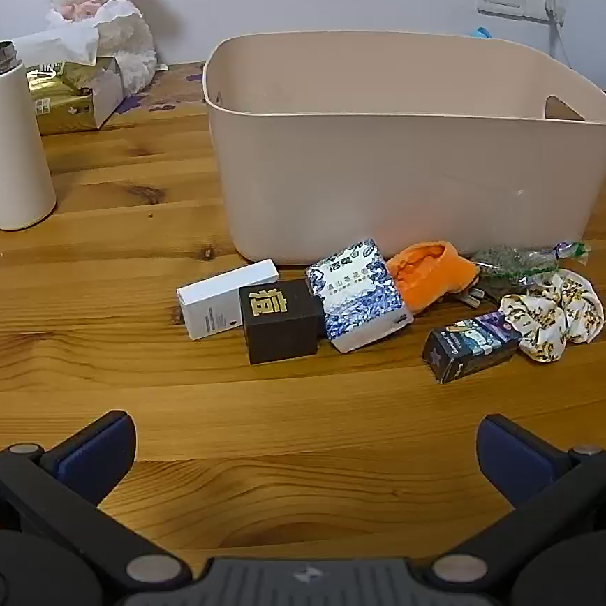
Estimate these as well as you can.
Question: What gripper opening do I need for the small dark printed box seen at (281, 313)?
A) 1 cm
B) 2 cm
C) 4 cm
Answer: C

